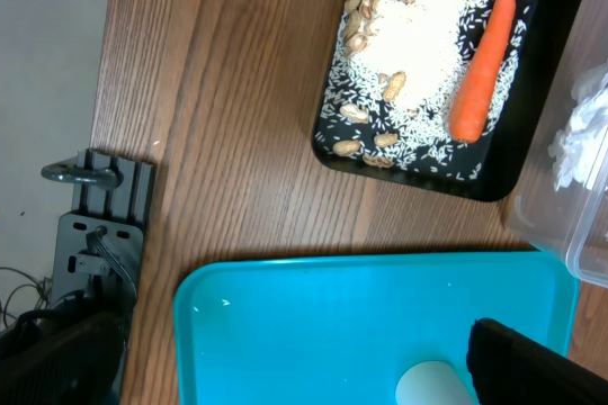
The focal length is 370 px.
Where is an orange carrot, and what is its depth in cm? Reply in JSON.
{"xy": [471, 107], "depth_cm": 31.1}
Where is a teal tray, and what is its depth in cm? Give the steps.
Position in the image: (306, 331)
Endpoints: (175, 336), (571, 324)
Apparent size = √((571 - 175)² + (336 - 324)²) = 396 px
Real size ≈ 41.6 cm
Depth = focal length · real size / apparent size = 370 · 41.6 / 396 = 38.9 cm
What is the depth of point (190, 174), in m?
0.329
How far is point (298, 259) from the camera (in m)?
0.351
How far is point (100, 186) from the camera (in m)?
0.300
